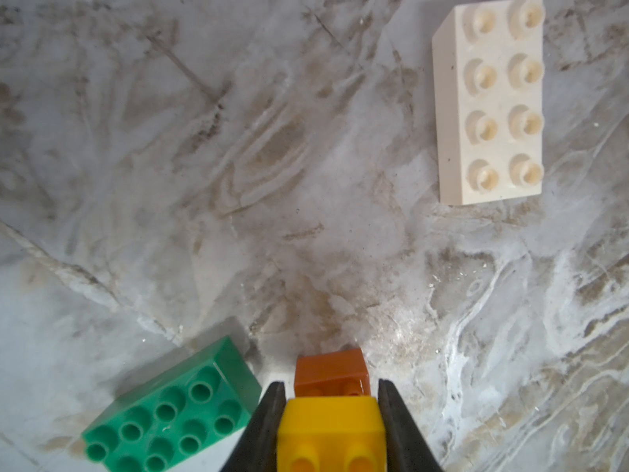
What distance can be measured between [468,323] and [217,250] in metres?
0.123

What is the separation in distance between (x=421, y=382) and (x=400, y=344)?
0.023 m

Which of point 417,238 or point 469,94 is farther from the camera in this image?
point 417,238

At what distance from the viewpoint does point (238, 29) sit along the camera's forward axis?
0.363 ft

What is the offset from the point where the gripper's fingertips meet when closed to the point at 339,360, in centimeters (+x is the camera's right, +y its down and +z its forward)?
(0.5, -0.1, 2.5)

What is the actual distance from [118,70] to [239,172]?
58 mm

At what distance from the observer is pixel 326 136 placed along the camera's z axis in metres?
0.115

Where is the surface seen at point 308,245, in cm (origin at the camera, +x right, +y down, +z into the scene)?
(-0.2, 0.4, 12.0)

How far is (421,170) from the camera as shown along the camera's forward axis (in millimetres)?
116

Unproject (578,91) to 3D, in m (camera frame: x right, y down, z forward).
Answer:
(0.117, -0.060, 0.111)

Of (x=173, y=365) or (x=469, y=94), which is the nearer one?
(x=469, y=94)

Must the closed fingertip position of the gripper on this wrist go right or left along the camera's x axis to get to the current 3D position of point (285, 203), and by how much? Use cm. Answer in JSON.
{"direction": "left", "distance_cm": 1.9}

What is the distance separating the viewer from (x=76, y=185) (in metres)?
0.119

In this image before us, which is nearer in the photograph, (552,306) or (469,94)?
(469,94)

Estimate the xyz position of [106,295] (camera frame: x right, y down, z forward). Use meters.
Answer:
(-0.092, 0.025, 0.124)

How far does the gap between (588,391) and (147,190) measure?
0.237 meters

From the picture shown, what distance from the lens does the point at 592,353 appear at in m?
0.125

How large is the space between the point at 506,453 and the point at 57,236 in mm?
240

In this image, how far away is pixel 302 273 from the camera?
122 millimetres

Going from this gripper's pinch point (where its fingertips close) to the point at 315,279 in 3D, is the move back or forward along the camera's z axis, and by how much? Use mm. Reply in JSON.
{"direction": "forward", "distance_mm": 29}

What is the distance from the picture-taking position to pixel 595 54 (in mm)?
109

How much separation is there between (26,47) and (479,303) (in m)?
0.215

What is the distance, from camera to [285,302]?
12.4cm

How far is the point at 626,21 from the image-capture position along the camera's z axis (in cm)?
10.7

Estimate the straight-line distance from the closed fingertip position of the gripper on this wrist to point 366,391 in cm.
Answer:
2.4
